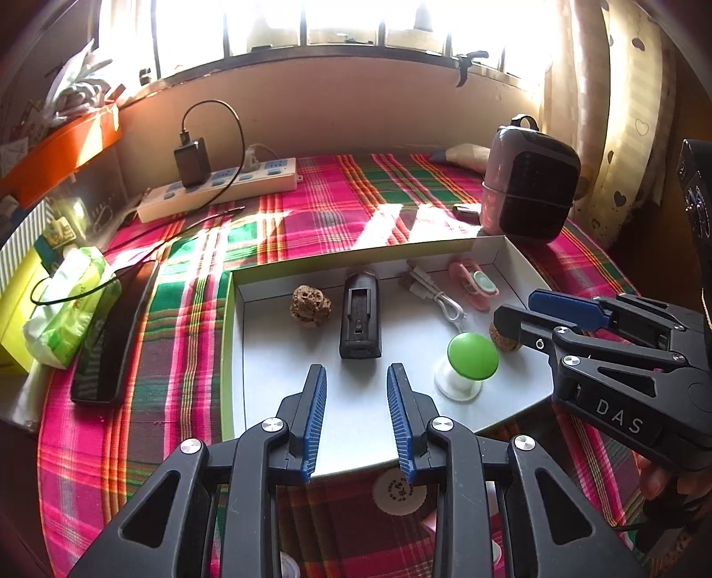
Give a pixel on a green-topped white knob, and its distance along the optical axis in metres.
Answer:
(471, 355), 0.147 metres

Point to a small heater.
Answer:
[530,186]

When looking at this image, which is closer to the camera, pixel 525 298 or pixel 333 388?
pixel 333 388

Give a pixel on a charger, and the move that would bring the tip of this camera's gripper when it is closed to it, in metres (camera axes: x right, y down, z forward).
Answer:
(193,162), offset (-0.226, -0.229, 0.166)

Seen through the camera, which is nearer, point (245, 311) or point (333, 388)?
point (333, 388)

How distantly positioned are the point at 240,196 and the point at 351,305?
0.259m

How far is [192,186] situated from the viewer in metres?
0.324

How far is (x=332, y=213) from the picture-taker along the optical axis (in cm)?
29.5

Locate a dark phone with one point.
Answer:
[115, 328]

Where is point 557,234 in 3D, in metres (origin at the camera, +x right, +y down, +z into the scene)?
(0.244, -0.081, 0.259)

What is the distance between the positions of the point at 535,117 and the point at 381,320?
26.32 inches

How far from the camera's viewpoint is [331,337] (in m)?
0.191

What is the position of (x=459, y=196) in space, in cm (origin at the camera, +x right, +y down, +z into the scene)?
(15.1, -15.3, 35.6)

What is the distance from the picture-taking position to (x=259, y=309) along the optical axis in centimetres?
20.6

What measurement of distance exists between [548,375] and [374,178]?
1.128 feet

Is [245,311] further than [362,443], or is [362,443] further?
[245,311]

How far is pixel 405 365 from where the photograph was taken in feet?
0.583

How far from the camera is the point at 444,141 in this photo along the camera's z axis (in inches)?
19.10

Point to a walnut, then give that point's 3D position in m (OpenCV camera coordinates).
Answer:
(310, 305), at (-0.029, 0.002, 0.177)

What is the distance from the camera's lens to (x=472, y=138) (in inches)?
19.04

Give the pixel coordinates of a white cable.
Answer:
[438, 295]

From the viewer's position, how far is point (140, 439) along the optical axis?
0.130 meters

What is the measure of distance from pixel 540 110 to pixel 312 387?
0.639m
